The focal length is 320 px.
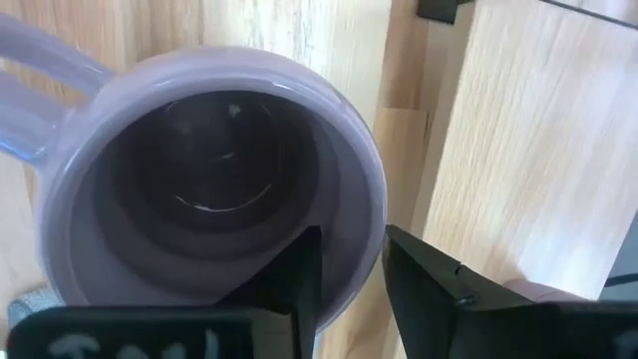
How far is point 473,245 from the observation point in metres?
0.195

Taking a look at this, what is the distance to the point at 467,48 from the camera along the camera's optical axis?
0.151 meters

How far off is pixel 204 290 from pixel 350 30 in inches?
5.81

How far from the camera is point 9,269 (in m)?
0.157

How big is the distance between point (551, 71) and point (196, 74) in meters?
0.190

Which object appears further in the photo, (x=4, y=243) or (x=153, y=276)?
(x=4, y=243)

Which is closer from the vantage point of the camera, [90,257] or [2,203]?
[90,257]

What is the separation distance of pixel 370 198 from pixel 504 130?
12.7cm

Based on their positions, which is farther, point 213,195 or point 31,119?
point 213,195

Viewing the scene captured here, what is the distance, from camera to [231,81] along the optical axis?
0.213ft

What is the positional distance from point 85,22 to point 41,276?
0.126m

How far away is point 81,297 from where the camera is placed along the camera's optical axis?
2.89 inches

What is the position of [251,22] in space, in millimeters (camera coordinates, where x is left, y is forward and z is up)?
(34, 159, 78)

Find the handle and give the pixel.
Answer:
[41, 60]

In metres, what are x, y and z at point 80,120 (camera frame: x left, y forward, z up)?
(0.046, 0.062, 0.012)

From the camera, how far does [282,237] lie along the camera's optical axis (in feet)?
0.424

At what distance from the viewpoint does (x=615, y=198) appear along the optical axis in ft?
0.756

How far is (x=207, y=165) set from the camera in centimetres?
14.1
